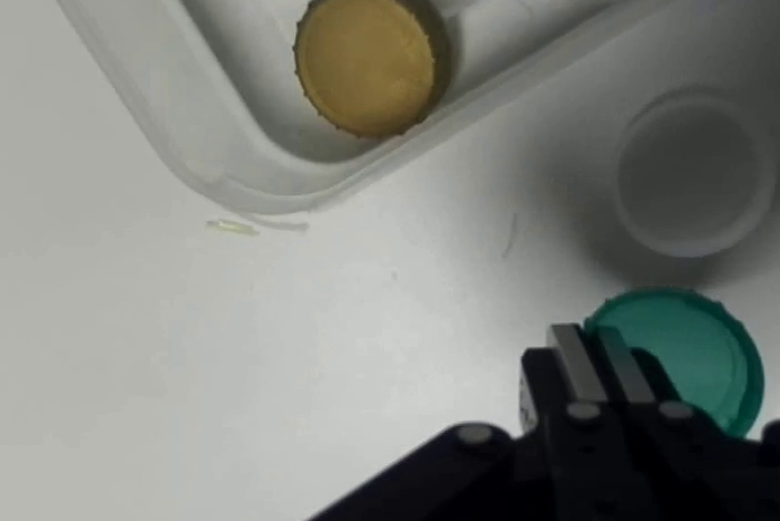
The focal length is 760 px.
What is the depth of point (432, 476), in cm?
11.2
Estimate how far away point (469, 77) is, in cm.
20.1
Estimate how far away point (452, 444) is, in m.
0.121
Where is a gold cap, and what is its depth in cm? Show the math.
Location: (370, 58)
Edges: (309, 101), (436, 10)
Size in the image = sqrt((436 - 309)^2 + (101 - 10)^2) = 156 px
Real size: about 3.9 cm
Distance from the camera = focal length * real size / size in the image = 760 * 3.9 / 156 = 19.0 cm
